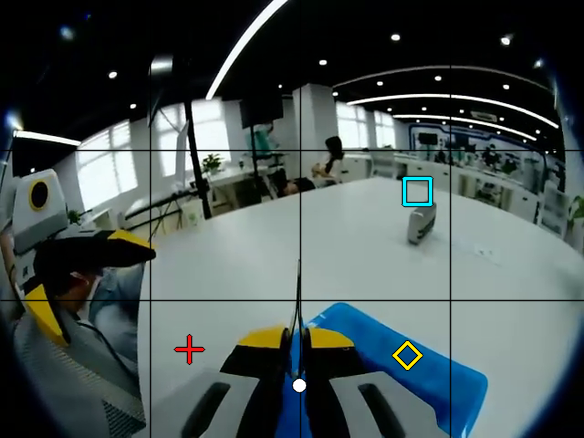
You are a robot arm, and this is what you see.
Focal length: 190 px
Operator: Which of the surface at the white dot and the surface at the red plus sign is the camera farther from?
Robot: The surface at the red plus sign
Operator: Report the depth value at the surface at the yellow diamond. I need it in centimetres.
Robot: 11.1 cm
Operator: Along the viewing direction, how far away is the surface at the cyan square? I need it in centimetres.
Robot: 70.0 cm
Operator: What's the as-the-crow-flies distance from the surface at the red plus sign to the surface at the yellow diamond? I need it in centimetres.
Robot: 22.5 cm
